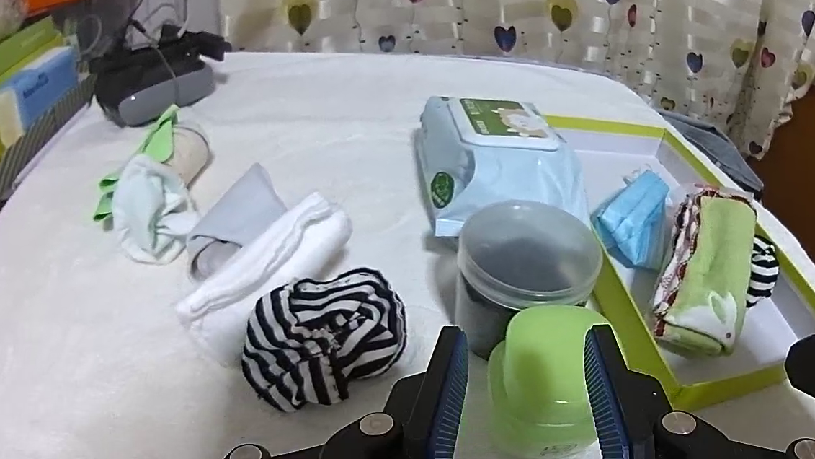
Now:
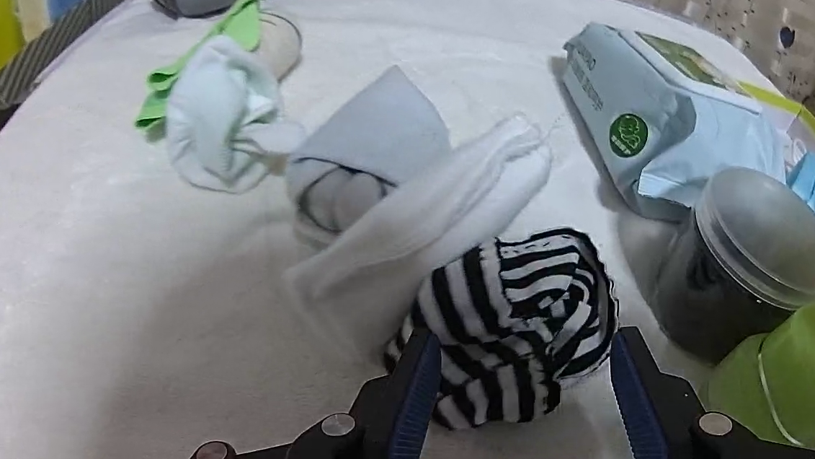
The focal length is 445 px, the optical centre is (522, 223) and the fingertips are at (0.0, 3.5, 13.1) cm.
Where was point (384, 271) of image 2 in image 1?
[228, 306]
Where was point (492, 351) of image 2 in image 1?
[296, 352]
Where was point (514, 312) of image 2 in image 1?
[301, 324]
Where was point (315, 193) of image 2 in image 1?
[201, 259]
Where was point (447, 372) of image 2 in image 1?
[273, 368]
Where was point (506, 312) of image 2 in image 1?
[294, 324]
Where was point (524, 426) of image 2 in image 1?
[329, 408]
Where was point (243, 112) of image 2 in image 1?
[161, 206]
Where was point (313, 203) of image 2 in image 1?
[200, 266]
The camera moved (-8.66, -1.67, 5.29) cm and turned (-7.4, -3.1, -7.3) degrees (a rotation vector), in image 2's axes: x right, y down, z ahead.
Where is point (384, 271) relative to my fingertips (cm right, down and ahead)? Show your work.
In image 1: (228, 306)
Lens distortion: too large to triangulate
Estimated depth ≈ 12.3 cm
Right of the camera ≈ -4.0 cm
Down from the camera ≈ 1.4 cm
Offset = (right, down, depth) - fingertips = (-4.0, 1.4, 12.3) - (0.0, 3.5, 13.1) = (-4.0, -2.1, -0.8) cm
If I closed now, would that point be between the fingertips? no
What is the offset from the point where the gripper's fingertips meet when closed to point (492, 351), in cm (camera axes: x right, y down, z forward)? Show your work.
In image 1: (296, 352)
Lens distortion: too large to triangulate
Estimated depth ≈ 13.0 cm
Right of the camera ≈ -0.9 cm
Down from the camera ≈ 3.9 cm
Offset = (right, down, depth) - fingertips = (-0.9, 3.9, 13.0) - (0.0, 3.5, 13.1) = (-0.9, 0.4, -0.1) cm
If I closed now, would that point be between the fingertips? yes
